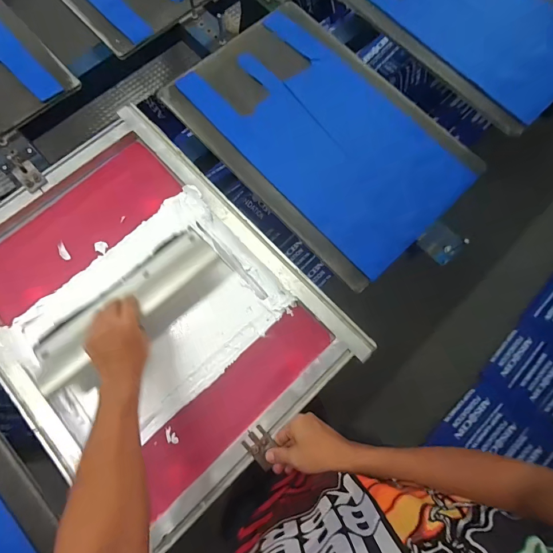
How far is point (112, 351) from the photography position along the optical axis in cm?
44.7

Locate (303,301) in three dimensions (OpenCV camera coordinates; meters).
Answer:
(0.047, 0.043, 0.568)

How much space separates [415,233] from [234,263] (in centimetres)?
39.8

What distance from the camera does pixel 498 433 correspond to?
1.328m

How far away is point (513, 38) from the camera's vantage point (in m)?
0.802

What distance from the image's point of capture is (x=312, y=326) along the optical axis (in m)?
0.584

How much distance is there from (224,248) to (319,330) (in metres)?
0.232

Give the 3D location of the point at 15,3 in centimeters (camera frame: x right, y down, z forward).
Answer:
(-97.2, -101.7, 122.5)

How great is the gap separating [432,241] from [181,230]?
0.496m

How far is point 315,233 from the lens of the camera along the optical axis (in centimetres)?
64.8

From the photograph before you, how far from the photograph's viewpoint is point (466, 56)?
907 millimetres

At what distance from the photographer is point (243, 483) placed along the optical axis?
2.104 ft

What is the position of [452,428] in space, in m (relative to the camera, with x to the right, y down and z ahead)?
(0.704, 0.608, 1.314)

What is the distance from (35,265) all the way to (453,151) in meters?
0.859

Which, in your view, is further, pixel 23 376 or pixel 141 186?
pixel 141 186

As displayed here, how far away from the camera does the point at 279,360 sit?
1.850ft

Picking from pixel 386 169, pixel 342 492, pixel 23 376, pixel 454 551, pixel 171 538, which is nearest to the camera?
pixel 454 551

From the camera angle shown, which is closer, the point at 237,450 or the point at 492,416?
the point at 237,450

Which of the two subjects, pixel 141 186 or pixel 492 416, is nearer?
pixel 141 186

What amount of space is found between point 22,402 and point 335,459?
0.488m

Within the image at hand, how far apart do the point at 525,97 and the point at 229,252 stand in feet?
2.814

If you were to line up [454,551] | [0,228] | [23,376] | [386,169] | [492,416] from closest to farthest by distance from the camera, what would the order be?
[454,551], [23,376], [0,228], [386,169], [492,416]

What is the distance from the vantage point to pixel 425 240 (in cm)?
66.5
